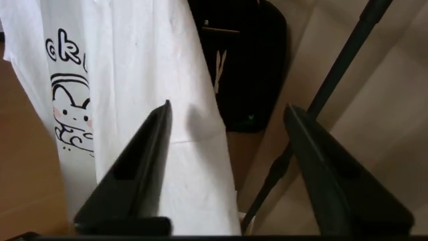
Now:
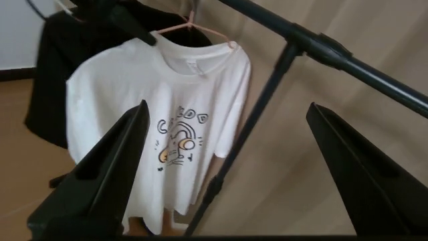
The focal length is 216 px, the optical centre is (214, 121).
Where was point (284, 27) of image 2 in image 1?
out of view
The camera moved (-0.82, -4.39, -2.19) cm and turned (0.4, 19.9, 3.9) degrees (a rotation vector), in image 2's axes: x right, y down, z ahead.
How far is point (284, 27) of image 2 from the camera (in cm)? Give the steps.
In image 1: out of view, so can't triangulate
Depth ≈ 28.1 cm
